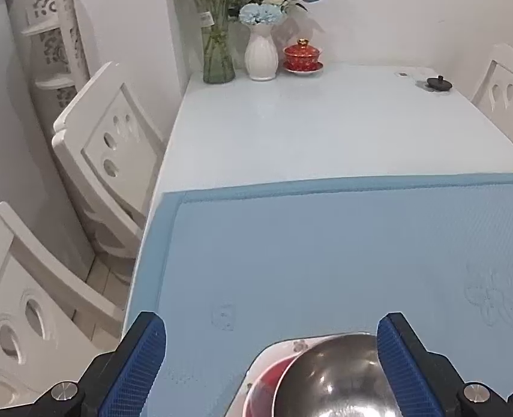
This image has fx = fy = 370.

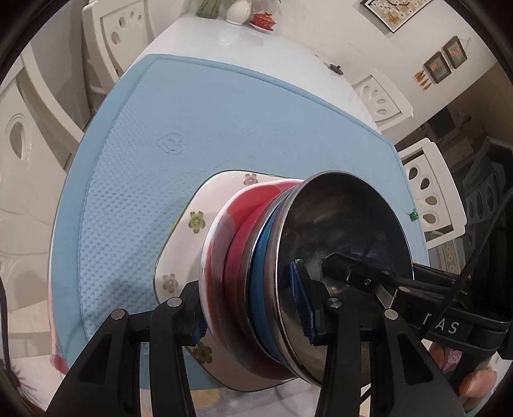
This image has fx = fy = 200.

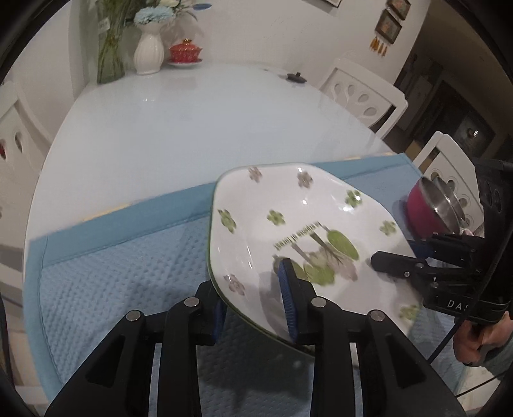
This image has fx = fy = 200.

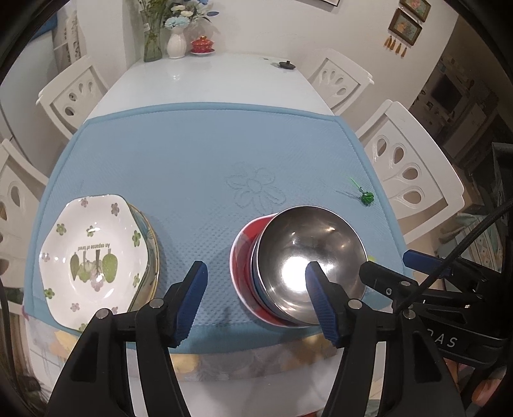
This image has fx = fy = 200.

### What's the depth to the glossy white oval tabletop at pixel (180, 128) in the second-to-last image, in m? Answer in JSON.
{"value_m": 0.259}

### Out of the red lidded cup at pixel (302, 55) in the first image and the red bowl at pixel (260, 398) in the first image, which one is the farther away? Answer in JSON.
{"value": "red lidded cup"}

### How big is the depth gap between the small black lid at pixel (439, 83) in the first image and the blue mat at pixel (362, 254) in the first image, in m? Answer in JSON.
{"value_m": 0.454}

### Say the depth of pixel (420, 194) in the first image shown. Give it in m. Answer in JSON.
{"value_m": 0.556}

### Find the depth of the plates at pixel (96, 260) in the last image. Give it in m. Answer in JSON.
{"value_m": 0.196}

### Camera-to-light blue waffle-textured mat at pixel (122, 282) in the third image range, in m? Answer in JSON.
{"value_m": 0.119}

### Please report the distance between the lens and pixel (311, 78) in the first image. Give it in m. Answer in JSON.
{"value_m": 0.983}

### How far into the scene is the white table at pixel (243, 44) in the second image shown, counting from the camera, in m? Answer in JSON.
{"value_m": 0.426}

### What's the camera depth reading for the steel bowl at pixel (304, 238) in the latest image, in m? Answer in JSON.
{"value_m": 0.197}

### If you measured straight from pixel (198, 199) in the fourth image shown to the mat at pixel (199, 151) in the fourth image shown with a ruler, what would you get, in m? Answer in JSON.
{"value_m": 0.107}

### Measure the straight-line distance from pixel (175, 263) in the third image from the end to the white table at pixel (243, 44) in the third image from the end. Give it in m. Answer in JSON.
{"value_m": 0.617}

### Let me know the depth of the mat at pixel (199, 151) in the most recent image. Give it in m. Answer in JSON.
{"value_m": 0.343}

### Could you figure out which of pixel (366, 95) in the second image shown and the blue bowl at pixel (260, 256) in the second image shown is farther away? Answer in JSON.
{"value": "pixel (366, 95) in the second image shown"}

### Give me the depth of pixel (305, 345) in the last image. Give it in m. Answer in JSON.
{"value_m": 0.215}

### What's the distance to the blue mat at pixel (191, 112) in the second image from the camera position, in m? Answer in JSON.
{"value_m": 0.234}

